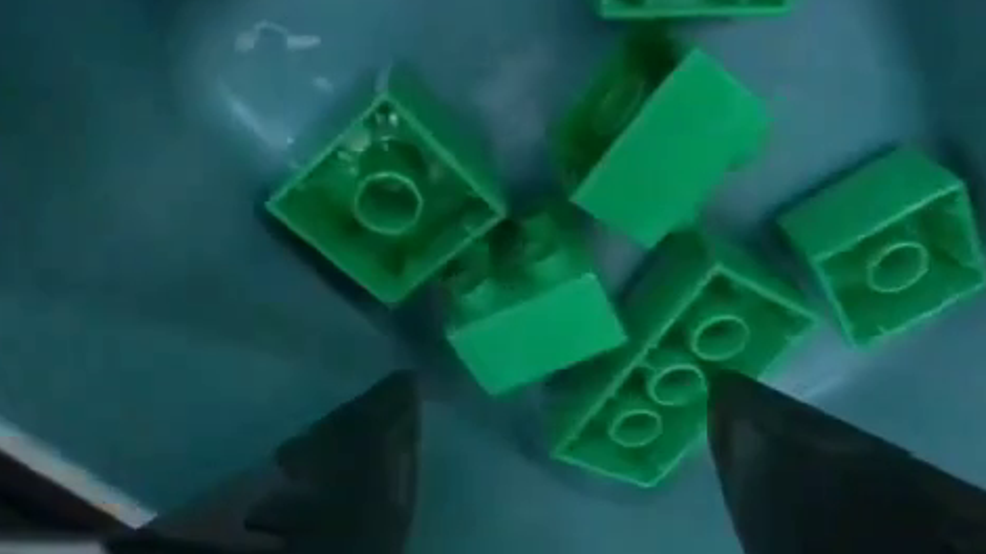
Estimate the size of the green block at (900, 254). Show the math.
Real span ≈ 4.0 cm
Edge pixels: (853, 173), (936, 314)
Apparent span = √((936 − 853)² + (314 − 173)²) = 164 px
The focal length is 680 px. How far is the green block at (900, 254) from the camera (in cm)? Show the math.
Distance = focal length × real span / apparent span = 680 × 4.0 / 164 = 16.6 cm
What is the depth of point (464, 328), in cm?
14.3
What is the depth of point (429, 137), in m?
0.130
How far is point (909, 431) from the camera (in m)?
0.178
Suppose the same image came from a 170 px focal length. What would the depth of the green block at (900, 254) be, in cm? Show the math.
Distance = focal length × real span / apparent span = 170 × 4.0 / 164 = 4.1 cm
